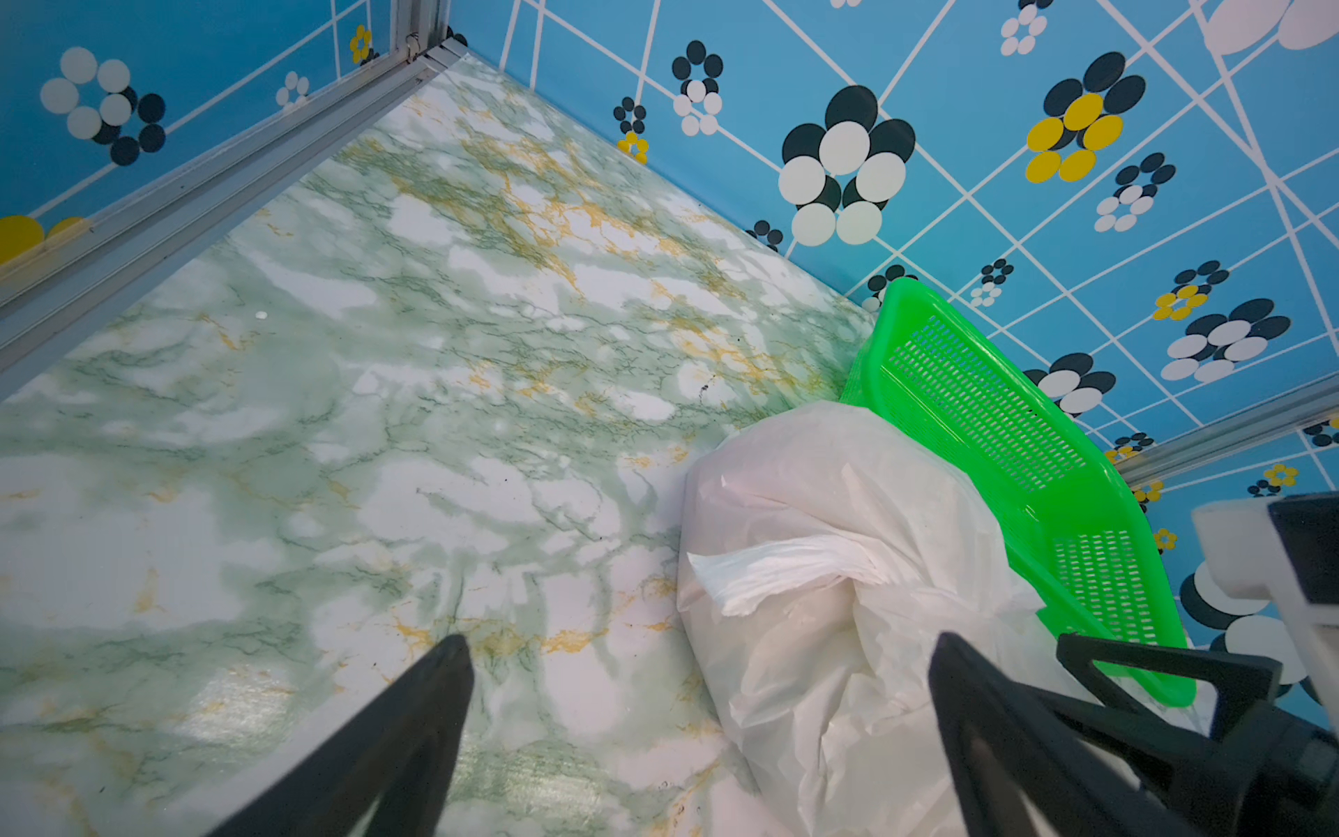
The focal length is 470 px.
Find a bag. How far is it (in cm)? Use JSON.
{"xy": [834, 689], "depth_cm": 23.3}
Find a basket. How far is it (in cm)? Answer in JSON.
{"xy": [999, 406], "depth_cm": 54.5}
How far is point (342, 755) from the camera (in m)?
0.06
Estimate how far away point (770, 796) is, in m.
0.24
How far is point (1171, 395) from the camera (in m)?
0.71
